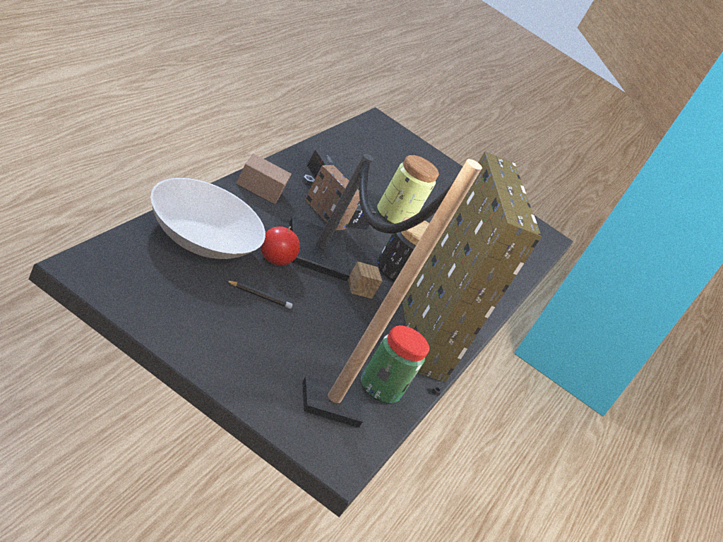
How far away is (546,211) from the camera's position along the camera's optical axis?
13.813 ft

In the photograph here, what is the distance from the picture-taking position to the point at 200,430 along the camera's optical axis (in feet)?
7.816

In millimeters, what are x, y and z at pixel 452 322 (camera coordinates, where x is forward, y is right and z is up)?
(1612, 134, -75)

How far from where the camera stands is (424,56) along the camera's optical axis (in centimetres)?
499.8

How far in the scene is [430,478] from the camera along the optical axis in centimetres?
260.7

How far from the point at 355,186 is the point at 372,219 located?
0.562 feet

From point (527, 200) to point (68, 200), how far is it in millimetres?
1587

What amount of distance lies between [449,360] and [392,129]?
83.7cm

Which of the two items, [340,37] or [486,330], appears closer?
[486,330]

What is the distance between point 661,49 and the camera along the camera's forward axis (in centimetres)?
583.4

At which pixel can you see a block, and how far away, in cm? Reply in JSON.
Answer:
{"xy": [364, 280], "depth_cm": 174.9}

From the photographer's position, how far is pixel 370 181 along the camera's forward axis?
83.23 inches

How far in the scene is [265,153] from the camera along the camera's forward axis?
3.545 m

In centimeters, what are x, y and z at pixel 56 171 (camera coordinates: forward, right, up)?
(292.1, -81.0, 26.4)

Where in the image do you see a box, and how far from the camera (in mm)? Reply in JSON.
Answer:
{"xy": [471, 265], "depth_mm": 1589}

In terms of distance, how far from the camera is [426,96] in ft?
15.115

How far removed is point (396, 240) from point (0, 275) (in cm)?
110.3

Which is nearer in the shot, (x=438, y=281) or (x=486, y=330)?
(x=438, y=281)

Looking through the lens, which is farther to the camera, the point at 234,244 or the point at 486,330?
the point at 486,330
